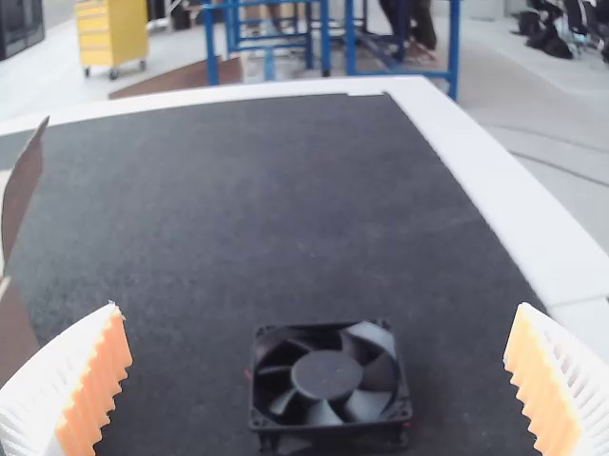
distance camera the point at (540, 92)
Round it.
Approx. 408 cm
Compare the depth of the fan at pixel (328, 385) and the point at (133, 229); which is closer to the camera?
The fan at pixel (328, 385)
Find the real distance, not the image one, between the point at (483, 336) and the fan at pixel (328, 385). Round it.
Approx. 14 cm
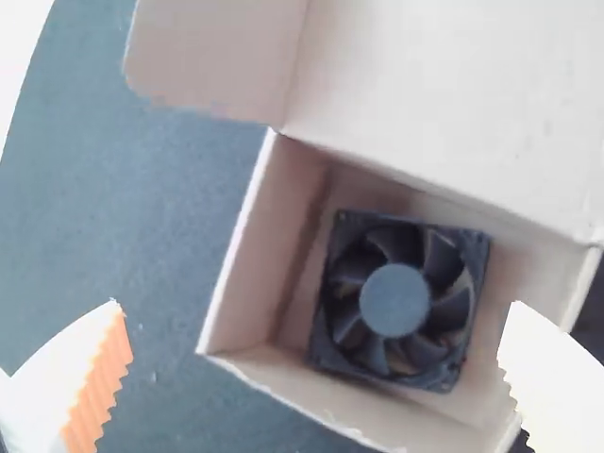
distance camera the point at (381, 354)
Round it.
Approx. 29 cm
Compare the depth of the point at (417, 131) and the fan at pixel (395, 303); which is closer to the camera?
The point at (417, 131)
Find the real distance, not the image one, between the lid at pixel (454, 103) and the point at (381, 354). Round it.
Approx. 14 cm
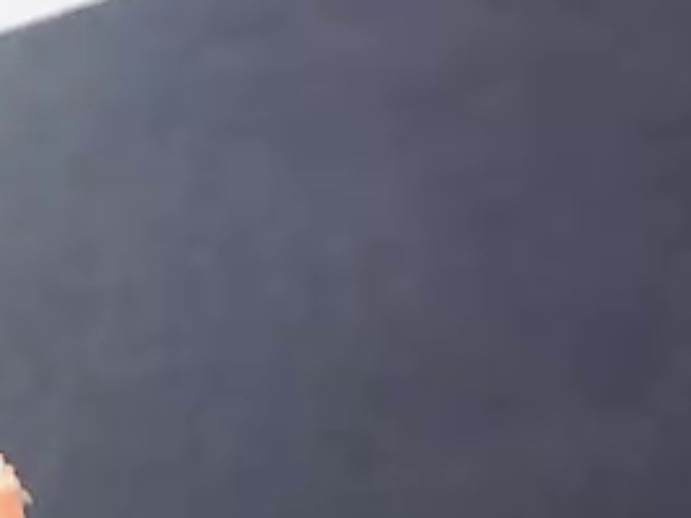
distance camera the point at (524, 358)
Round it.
Approx. 59 cm
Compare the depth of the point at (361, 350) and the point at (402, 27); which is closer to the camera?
The point at (361, 350)
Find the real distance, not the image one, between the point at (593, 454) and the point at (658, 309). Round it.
Approx. 8 cm
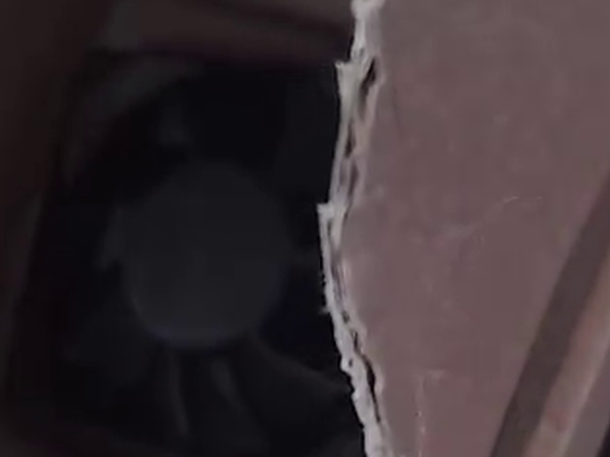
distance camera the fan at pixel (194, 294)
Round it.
Approx. 26 cm
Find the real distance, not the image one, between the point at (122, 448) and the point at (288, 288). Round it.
Approx. 6 cm
